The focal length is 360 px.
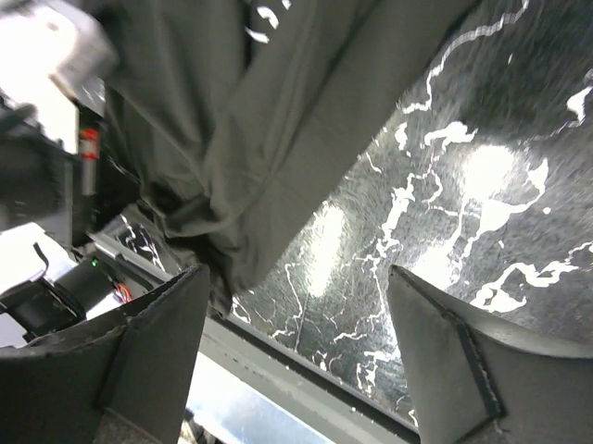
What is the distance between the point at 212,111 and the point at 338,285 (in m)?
0.157

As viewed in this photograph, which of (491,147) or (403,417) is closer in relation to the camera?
(491,147)

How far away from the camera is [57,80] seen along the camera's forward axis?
18.8 cm

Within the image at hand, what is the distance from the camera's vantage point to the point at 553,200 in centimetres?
16.5

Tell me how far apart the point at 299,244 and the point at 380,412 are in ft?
0.727

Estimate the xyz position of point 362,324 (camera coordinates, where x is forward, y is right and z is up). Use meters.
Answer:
(0.298, 0.051, -0.081)

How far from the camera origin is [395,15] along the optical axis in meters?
0.153

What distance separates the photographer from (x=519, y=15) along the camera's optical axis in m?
0.134

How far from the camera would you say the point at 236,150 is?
23.6 cm

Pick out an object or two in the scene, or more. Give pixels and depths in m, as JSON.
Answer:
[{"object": "shirt", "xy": [260, 121], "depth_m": 0.215}]

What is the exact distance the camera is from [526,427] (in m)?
0.062

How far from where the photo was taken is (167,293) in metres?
0.109

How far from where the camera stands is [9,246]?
53.2 cm

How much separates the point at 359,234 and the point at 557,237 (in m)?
0.109

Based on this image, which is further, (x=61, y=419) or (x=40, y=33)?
(x=40, y=33)

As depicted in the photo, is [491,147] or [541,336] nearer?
[541,336]

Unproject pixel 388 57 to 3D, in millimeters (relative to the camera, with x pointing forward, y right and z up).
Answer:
(161, 39, 75)

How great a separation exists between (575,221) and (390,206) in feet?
0.293
